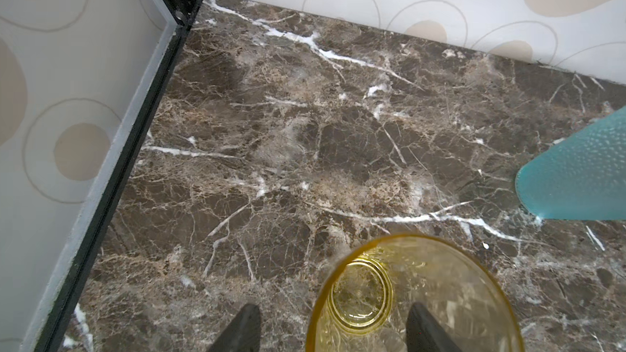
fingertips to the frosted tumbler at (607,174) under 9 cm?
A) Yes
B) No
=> B
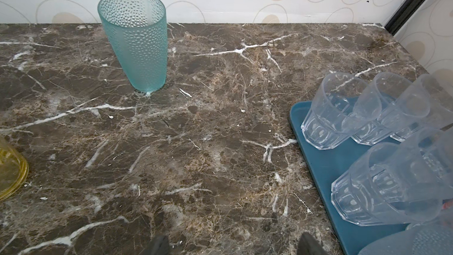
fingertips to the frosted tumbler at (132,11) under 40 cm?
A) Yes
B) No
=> A
